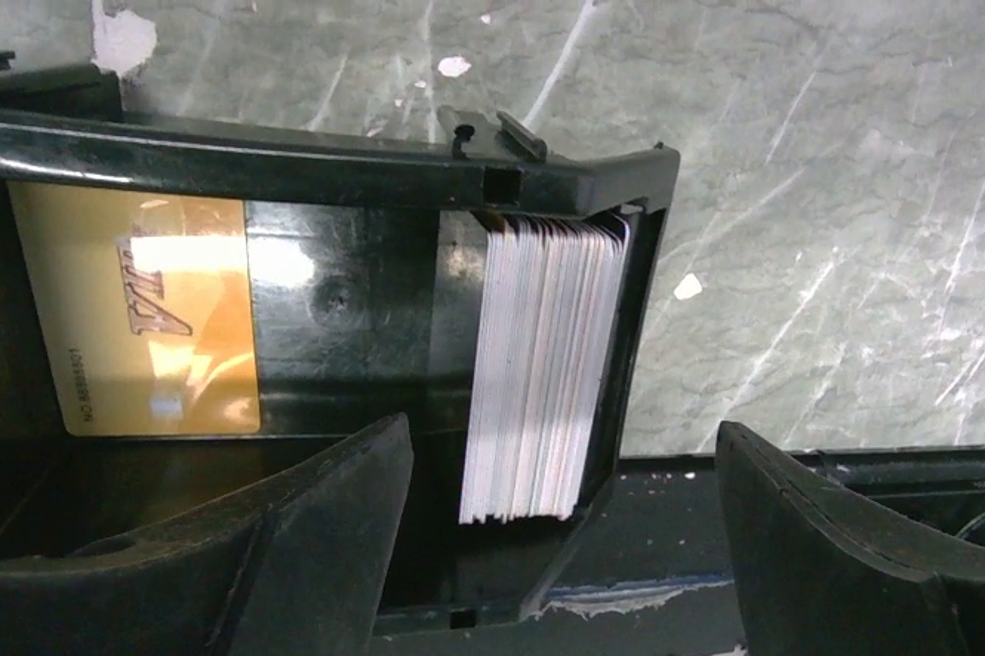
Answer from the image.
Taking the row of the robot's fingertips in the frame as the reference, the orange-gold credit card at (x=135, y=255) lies above it.
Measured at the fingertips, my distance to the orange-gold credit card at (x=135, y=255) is 0.131 meters.
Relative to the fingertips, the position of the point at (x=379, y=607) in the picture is lower.
